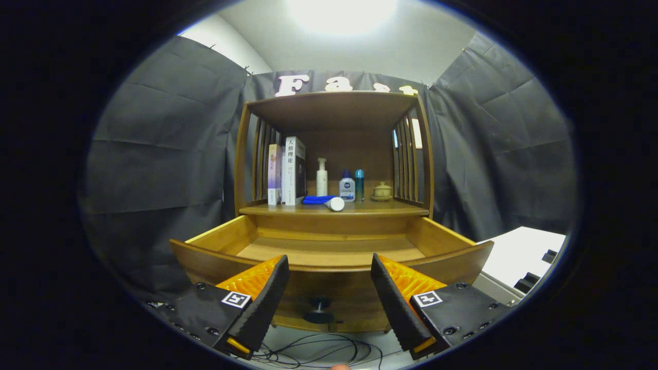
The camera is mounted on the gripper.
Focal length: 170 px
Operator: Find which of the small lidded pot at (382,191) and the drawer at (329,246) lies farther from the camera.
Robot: The small lidded pot.
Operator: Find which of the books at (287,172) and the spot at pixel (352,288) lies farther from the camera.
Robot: The books at (287,172).
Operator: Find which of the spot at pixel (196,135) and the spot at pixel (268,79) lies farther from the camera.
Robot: The spot at pixel (268,79).
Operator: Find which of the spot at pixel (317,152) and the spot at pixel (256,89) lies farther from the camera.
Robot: The spot at pixel (256,89).
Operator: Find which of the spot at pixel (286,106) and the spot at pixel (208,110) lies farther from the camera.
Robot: The spot at pixel (208,110).
